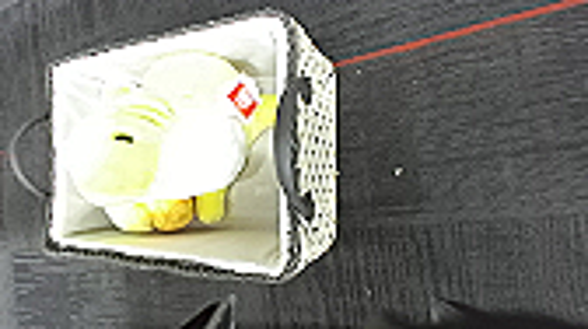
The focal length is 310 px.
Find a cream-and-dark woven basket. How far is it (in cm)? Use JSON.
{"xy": [267, 225], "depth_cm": 48.6}
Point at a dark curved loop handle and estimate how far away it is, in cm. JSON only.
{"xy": [285, 145], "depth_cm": 26.8}
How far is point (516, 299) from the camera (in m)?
0.37
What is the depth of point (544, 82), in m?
0.37
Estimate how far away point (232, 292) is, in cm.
53.0
